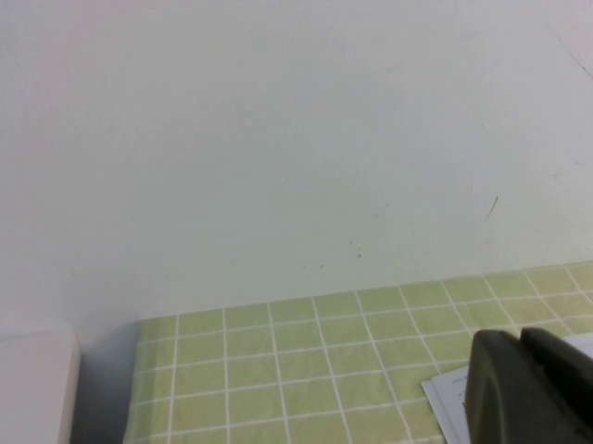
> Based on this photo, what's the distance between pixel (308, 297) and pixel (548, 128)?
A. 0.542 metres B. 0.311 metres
B
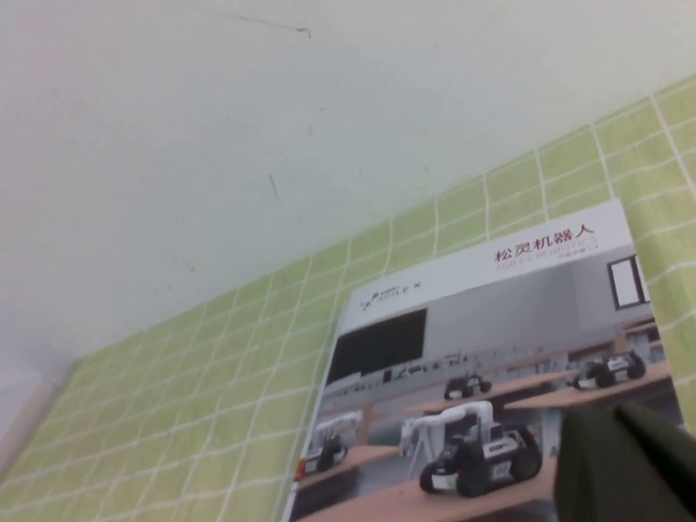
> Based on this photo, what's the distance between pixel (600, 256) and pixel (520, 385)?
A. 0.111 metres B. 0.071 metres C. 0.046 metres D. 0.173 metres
A
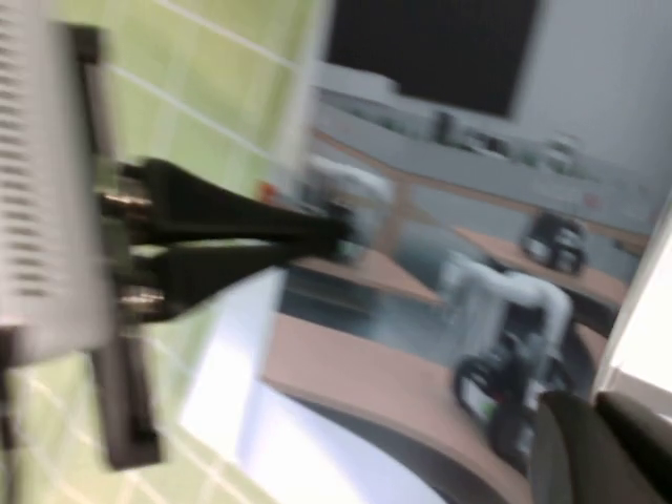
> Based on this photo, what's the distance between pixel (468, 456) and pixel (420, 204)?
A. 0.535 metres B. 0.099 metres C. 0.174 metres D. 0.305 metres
B
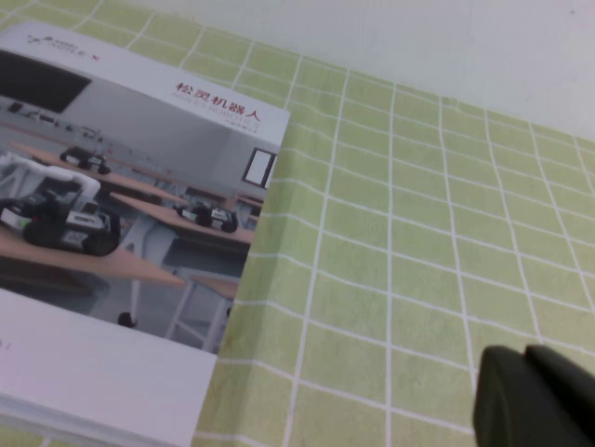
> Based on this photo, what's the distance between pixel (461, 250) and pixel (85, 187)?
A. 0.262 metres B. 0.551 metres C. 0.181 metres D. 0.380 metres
A
